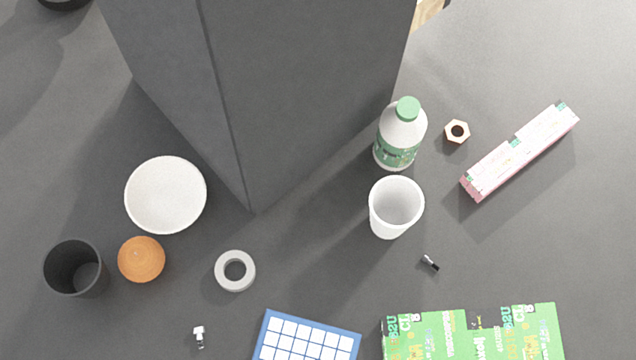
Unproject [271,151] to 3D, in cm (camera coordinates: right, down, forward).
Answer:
(-5.4, -3.2, 85.6)

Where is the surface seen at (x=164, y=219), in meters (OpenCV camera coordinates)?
(-0.212, 0.054, 1.026)

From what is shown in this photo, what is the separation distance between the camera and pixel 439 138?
1074 millimetres

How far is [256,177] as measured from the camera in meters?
0.891

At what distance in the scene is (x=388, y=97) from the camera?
104.0 cm

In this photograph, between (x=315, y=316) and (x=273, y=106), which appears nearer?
(x=273, y=106)

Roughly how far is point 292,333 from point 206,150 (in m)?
0.264

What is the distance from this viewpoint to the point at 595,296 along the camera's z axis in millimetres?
1007

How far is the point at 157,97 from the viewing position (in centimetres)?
102.2

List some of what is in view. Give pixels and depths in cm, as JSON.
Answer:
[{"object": "cup", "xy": [394, 205], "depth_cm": 102.8}, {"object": "box", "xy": [518, 151], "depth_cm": 103.4}]

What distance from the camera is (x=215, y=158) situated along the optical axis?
952mm

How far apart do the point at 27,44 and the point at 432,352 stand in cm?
73.6

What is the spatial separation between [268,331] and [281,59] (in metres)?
0.431

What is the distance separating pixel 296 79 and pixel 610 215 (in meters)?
0.553

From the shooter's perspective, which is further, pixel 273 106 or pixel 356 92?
pixel 356 92

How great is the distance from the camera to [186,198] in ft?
3.398

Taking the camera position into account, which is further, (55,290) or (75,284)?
(75,284)

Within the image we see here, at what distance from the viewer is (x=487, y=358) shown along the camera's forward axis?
0.953m
